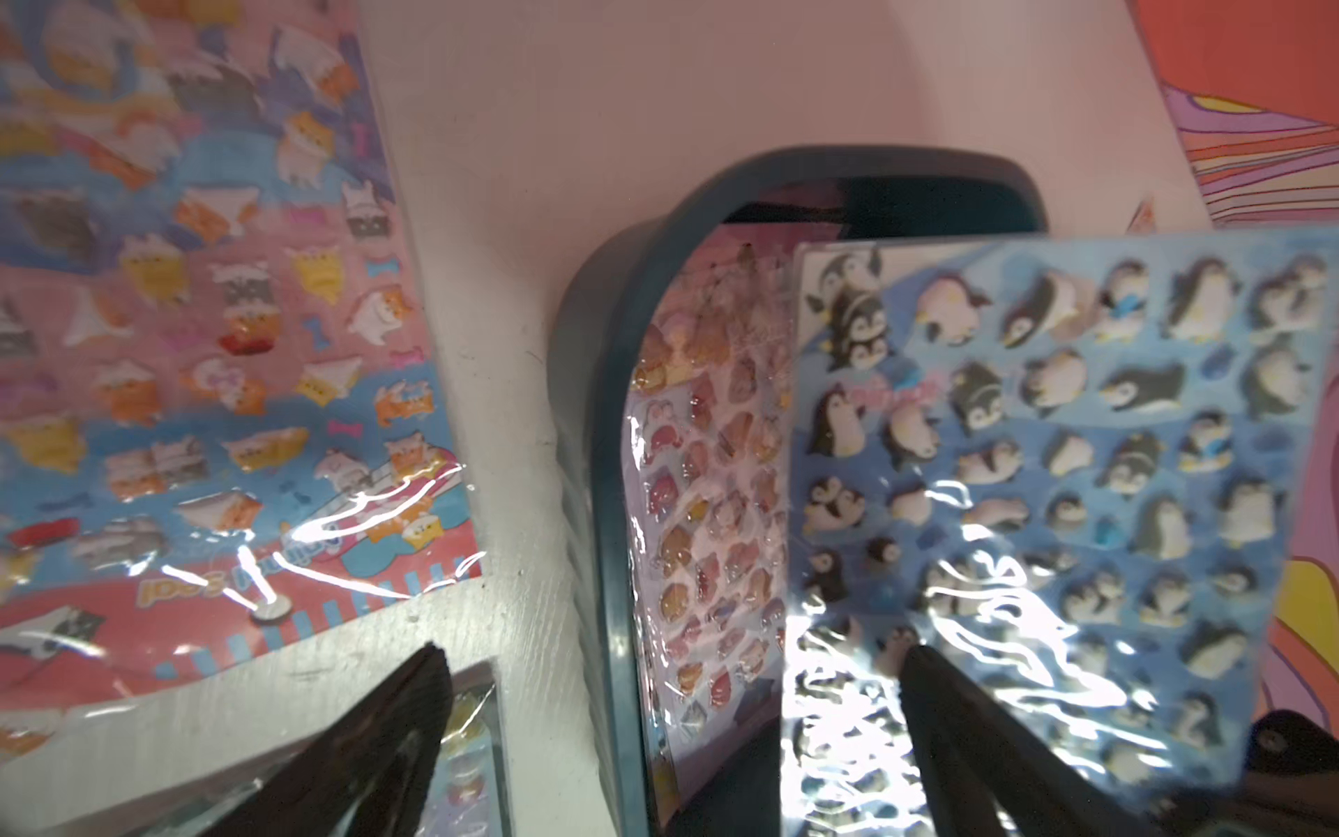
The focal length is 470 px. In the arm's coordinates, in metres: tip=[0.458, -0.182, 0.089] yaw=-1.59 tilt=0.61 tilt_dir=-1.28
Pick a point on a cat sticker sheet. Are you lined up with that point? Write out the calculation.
Cat sticker sheet: at (234, 495)
Spot straight below the gripper: (550, 522)
Error right in the picture ~ -0.072 m
Error up in the picture ~ 0.029 m
Picture right, in the arm's axes = (cos(yaw), sin(yaw)) = (cos(-1.59), sin(-1.59)) = (-0.019, -1.000)
Picture up, in the arm's axes = (-sin(yaw), cos(yaw)) = (1.000, -0.019)
Move = error right * picture right + error up * picture up = -0.072 * (-0.019, -1.000) + 0.029 * (1.000, -0.019) = (0.030, 0.071) m
Goal = tip + move = (0.458, -0.182) + (0.030, 0.071) = (0.488, -0.111) m
Distance to move = sqrt(0.030**2 + 0.071**2) = 0.077 m
Lined up (within 0.02 m)? 0.077 >= 0.02, so no
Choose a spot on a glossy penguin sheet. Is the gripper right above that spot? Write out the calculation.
Glossy penguin sheet: at (1057, 402)
Spot straight below the gripper: (550, 522)
Error right in the picture ~ 0.063 m
Error up in the picture ~ 0.052 m
Picture right, in the arm's axes = (cos(yaw), sin(yaw)) = (cos(-1.59), sin(-1.59)) = (-0.019, -1.000)
Picture up, in the arm's axes = (-sin(yaw), cos(yaw)) = (1.000, -0.019)
Move = error right * picture right + error up * picture up = 0.063 * (-0.019, -1.000) + 0.052 * (1.000, -0.019) = (0.051, -0.064) m
Goal = tip + move = (0.458, -0.182) + (0.051, -0.064) = (0.509, -0.246) m
Distance to move = sqrt(0.051**2 + (-0.064)**2) = 0.082 m
Lined up (within 0.02 m)? 0.082 >= 0.02, so no
